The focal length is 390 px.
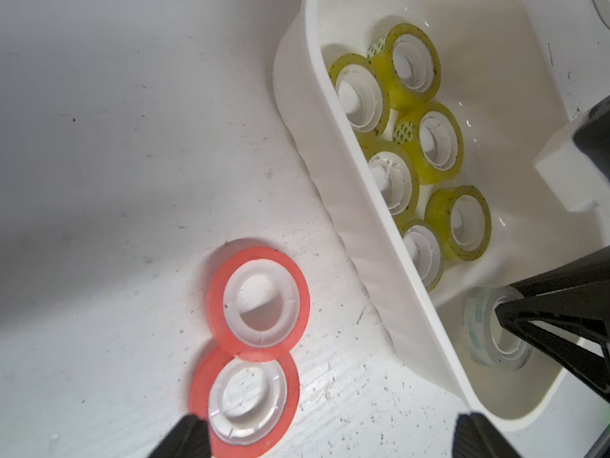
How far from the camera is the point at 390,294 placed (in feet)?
0.652

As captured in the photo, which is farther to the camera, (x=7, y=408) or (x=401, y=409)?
(x=401, y=409)

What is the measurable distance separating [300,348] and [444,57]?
0.207 metres

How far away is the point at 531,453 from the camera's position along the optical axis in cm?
30.3

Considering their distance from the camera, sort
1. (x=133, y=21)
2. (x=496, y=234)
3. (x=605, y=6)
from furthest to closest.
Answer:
(x=605, y=6), (x=496, y=234), (x=133, y=21)

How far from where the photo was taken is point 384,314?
22.5cm

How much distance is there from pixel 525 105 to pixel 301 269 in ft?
0.598

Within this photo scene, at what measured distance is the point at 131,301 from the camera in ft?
0.586

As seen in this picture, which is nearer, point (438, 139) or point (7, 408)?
point (7, 408)

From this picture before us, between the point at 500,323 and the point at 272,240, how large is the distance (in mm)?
146

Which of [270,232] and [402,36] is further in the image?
[402,36]

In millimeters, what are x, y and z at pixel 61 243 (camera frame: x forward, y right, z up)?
(168, -99, -5)

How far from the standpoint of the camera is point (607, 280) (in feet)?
0.575

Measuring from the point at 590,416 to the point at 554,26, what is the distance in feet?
1.137

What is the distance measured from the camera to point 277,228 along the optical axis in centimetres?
21.2

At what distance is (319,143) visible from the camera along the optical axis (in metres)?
0.182

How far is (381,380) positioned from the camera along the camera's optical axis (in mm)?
238

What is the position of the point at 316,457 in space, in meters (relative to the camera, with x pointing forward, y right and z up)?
(0.216, 0.007, -0.115)

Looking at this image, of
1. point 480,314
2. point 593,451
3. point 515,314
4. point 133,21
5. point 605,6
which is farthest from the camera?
point 605,6

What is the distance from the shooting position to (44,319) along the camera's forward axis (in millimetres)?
165

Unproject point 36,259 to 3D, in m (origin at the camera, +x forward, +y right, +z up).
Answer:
(0.164, -0.106, -0.011)

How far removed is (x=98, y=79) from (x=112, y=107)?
0.012 metres

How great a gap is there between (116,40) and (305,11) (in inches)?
3.54
